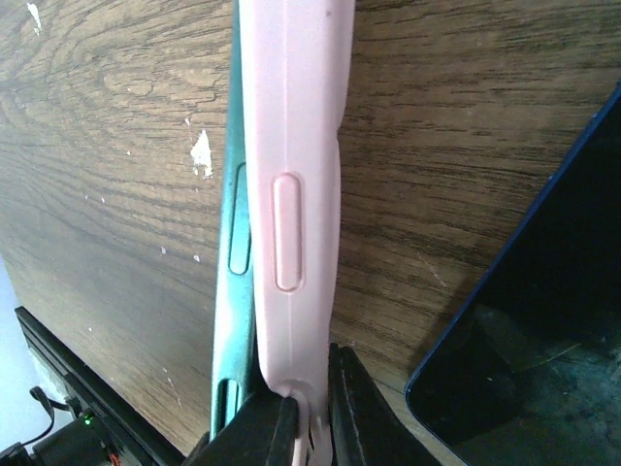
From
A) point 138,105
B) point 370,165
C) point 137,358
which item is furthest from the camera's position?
point 137,358

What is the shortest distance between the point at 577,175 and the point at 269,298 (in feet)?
0.220

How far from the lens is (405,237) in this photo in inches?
4.57

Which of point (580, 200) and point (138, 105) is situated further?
point (138, 105)

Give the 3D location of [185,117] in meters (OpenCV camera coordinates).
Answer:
(-0.054, -0.050, 0.166)

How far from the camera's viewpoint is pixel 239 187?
0.067 meters

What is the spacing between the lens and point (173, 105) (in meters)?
0.168

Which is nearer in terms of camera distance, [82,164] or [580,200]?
[580,200]

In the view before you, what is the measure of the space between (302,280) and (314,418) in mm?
29

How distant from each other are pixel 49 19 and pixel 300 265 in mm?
249

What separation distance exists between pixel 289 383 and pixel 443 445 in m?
0.094

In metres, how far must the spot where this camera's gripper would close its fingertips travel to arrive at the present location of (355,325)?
0.049

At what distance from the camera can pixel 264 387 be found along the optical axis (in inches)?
2.75

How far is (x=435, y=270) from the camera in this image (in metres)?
0.113

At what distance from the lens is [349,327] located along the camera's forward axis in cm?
14.3

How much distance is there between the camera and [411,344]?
0.418ft

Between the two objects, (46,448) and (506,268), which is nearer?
(506,268)

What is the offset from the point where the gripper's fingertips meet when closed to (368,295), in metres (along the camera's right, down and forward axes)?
(0.019, -0.012, 0.038)

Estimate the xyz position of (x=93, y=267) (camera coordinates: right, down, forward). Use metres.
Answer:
(-0.173, 0.028, 0.302)

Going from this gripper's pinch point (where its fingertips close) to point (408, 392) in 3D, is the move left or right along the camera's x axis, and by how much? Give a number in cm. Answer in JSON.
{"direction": "right", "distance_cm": 3.2}

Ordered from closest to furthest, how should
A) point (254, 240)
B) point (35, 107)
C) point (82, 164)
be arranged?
point (254, 240) < point (82, 164) < point (35, 107)

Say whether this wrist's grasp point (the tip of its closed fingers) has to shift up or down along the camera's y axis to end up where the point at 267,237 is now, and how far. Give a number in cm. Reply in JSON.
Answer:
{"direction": "up", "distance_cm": 3.4}

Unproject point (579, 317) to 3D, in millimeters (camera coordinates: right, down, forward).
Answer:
(62, 19, 85)

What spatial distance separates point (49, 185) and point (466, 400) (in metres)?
0.336

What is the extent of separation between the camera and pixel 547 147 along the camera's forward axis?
8.5cm

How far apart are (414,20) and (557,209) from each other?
0.187ft

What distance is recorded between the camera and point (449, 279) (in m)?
0.111
